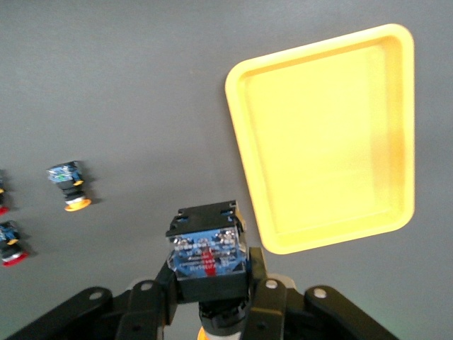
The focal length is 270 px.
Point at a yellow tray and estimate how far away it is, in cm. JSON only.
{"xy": [321, 110], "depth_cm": 42.8}
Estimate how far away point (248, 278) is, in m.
0.132
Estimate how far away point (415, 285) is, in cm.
56.3
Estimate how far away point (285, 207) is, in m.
0.490
